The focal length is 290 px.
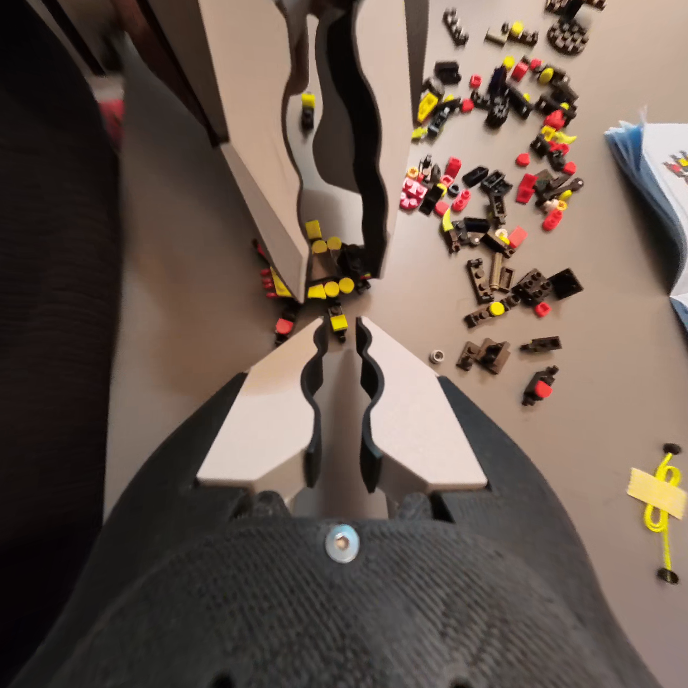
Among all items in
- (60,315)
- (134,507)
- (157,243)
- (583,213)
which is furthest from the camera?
(583,213)

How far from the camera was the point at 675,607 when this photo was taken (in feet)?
0.510

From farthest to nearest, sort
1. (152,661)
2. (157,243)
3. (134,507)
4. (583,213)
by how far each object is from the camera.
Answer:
(583,213)
(157,243)
(134,507)
(152,661)

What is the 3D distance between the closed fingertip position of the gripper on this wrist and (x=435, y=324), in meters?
0.060

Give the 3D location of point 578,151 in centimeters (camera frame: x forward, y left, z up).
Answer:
(20.9, -17.0, 13.9)

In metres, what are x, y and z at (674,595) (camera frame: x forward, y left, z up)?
(0.157, -0.179, -0.136)

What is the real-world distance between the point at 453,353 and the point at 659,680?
0.637 ft

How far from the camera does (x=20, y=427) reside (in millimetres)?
120

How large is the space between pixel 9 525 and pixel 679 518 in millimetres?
330

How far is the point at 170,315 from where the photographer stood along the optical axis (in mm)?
161

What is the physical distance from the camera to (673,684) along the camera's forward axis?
148mm

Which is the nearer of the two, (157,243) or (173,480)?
(173,480)

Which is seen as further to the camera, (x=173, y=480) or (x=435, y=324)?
(x=435, y=324)

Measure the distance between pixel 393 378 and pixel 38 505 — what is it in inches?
6.31

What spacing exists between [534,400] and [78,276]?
25.0cm

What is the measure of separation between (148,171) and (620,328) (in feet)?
1.019

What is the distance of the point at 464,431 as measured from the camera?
0.246 feet

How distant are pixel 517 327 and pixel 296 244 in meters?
0.145

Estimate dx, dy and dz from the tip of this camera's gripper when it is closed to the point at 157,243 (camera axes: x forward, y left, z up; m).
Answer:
(0.015, 0.108, 0.044)

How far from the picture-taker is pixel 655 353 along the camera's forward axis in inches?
7.23

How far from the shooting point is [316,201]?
0.598ft

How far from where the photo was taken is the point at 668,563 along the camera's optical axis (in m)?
0.159

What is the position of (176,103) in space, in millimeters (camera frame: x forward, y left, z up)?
(186, 108, 155)

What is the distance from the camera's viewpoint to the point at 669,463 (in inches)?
6.72

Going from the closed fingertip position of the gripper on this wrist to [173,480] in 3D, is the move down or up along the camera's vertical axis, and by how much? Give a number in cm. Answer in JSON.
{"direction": "down", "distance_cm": 4.4}

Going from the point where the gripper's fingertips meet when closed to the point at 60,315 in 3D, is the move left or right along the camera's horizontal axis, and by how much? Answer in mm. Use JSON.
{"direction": "left", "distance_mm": 132}

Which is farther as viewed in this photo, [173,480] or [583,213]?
[583,213]
